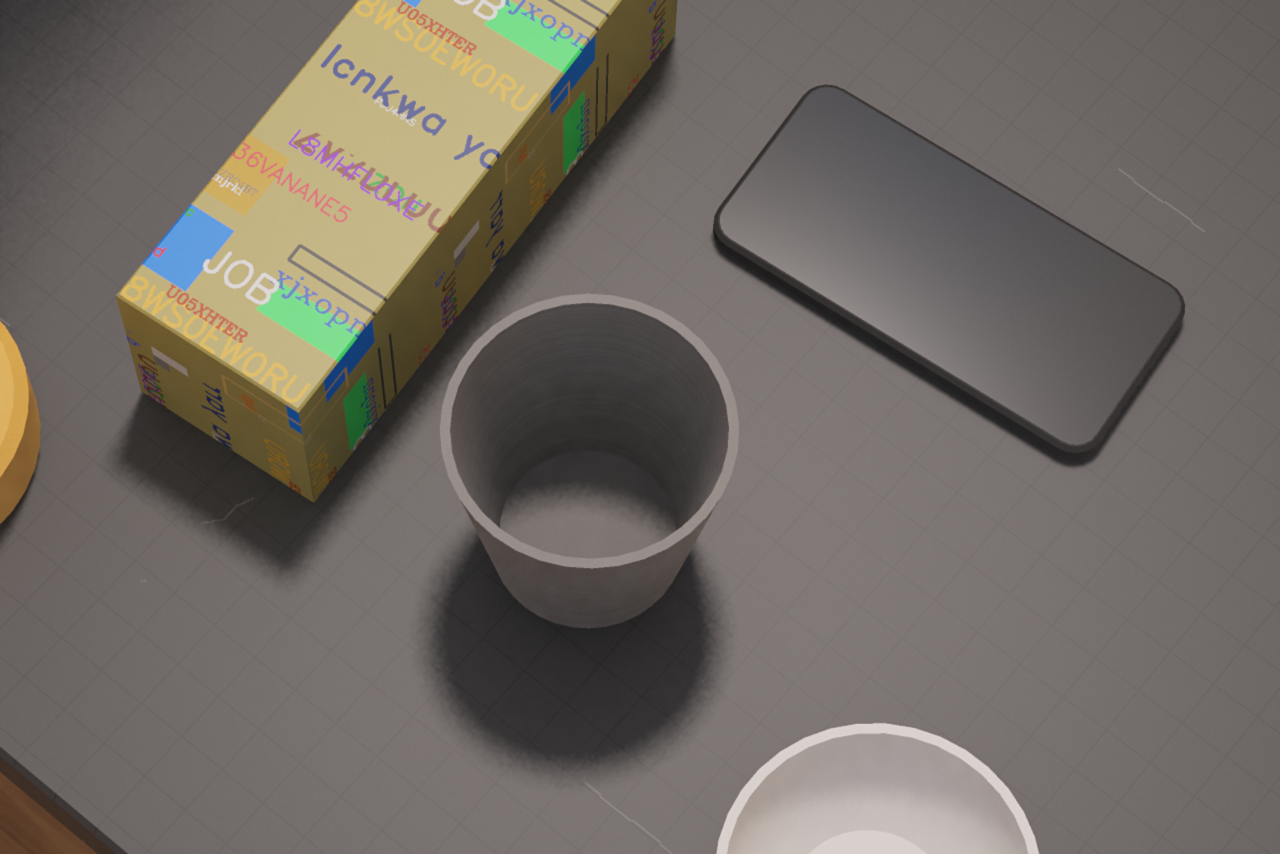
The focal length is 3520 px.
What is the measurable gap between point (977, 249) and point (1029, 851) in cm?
21.4

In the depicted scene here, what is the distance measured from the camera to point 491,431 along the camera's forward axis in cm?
107.7

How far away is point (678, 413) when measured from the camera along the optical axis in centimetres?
107.6

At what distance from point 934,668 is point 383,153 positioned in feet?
0.77

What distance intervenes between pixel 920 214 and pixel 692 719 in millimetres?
187

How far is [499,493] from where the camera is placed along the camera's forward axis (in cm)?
110.3

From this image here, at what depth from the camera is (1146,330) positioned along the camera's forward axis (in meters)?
1.14

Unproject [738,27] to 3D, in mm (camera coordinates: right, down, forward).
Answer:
(33, -135, 1186)

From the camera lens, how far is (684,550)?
104.8 centimetres

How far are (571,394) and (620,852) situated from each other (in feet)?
0.47

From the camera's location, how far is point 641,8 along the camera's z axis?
113.2 cm

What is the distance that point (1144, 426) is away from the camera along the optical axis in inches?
44.52

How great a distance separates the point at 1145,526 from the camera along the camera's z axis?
3.665ft

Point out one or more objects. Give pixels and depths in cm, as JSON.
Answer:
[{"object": "phone", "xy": [949, 270], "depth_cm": 114.2}]

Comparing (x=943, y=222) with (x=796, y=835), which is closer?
(x=796, y=835)

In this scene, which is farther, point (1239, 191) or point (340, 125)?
point (1239, 191)

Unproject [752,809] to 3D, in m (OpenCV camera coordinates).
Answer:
(0.033, 0.114, 1.047)
